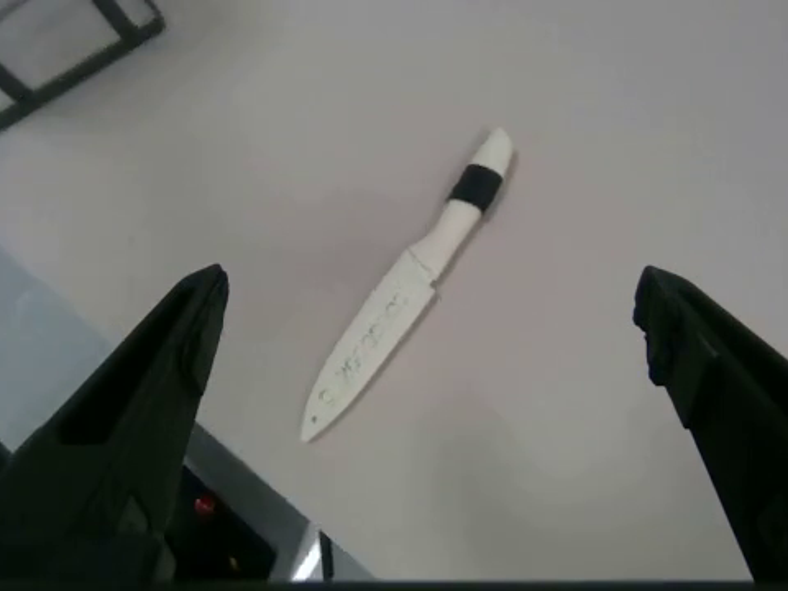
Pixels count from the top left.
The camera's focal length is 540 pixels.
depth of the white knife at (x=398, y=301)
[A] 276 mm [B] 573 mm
A
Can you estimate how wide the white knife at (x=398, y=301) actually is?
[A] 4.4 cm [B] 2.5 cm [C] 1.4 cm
B
